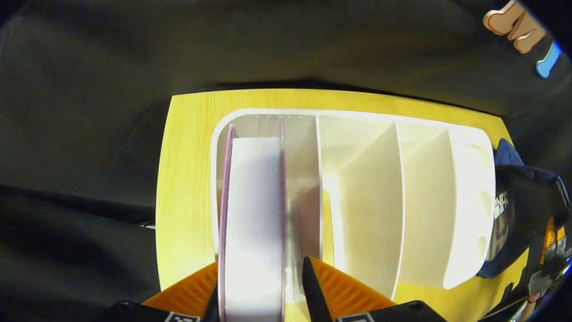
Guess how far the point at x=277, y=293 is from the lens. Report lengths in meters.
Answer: Close to 0.101 meters.
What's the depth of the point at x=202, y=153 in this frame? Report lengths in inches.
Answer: Depth: 14.4 inches.
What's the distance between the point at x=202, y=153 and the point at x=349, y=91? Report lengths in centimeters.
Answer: It's about 32.7 centimeters.
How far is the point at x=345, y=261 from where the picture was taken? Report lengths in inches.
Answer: 12.8 inches or so.
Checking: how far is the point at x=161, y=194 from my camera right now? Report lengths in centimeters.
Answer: Depth: 33.6 centimeters.
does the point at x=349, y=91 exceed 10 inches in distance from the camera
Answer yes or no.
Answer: yes
